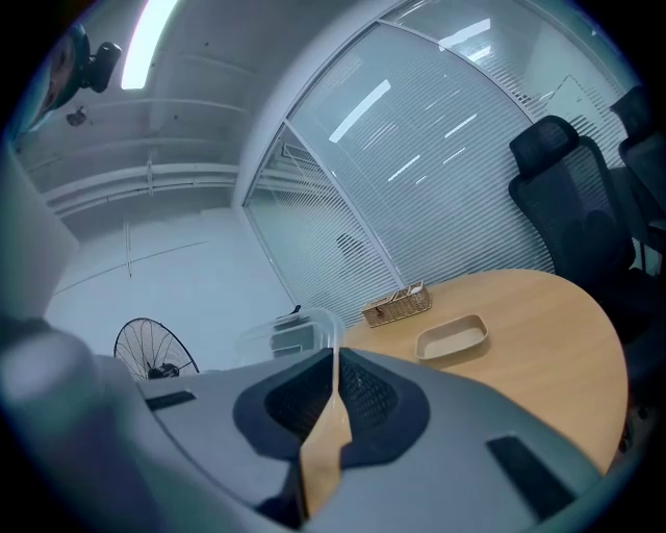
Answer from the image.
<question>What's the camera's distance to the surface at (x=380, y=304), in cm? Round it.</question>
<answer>67</answer>
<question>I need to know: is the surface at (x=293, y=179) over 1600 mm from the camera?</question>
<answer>No.</answer>
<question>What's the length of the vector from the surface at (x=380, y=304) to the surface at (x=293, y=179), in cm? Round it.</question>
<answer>110</answer>
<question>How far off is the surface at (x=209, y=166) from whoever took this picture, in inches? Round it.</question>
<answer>48</answer>
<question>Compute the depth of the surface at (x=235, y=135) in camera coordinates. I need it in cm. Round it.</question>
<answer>135</answer>
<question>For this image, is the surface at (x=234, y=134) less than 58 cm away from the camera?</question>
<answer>No.</answer>
